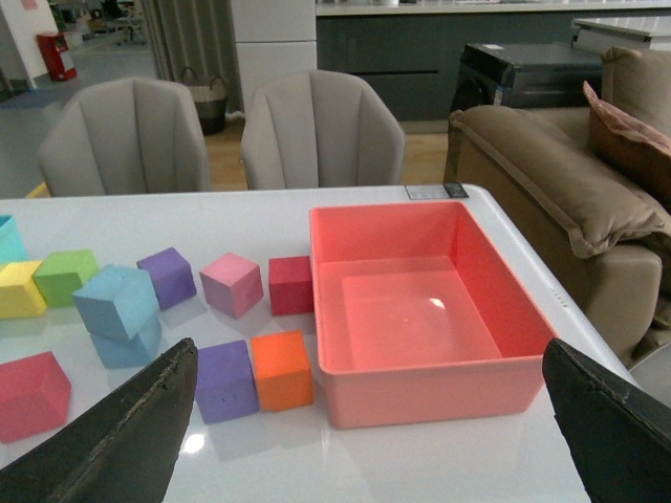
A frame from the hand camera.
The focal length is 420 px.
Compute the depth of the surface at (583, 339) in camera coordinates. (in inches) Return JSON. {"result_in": 21.5}
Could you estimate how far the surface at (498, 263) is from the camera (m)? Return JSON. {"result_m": 0.528}
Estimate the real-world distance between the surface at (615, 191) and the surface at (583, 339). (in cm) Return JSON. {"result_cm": 61.6}
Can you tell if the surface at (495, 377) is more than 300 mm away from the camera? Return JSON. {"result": true}
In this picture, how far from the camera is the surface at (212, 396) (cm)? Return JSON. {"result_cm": 42.9}
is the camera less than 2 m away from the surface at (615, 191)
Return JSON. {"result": true}
